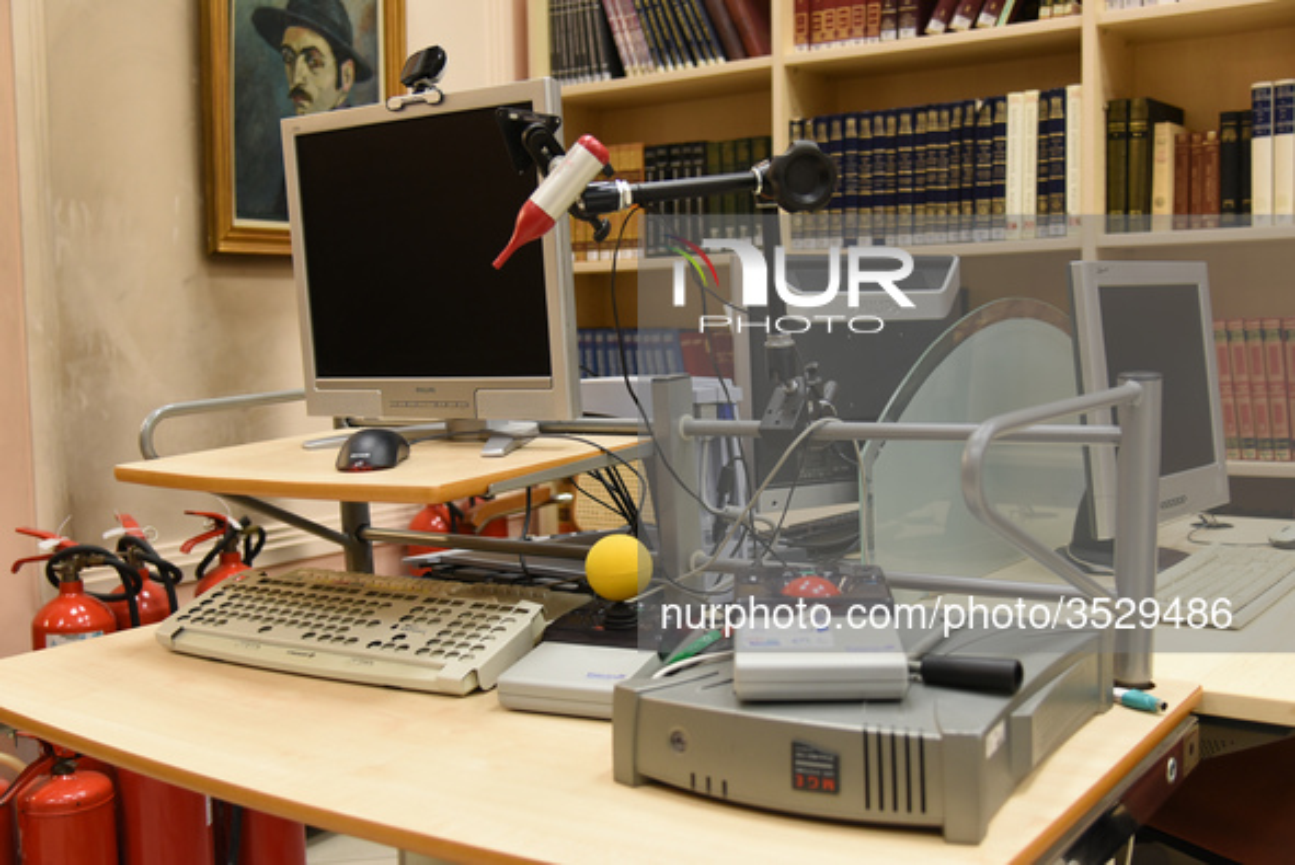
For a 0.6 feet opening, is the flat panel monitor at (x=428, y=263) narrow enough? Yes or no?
No.
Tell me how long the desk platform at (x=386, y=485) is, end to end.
~2.1 feet.
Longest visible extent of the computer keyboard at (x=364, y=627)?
~1.5 feet.
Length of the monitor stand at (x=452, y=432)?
~1.0 feet.
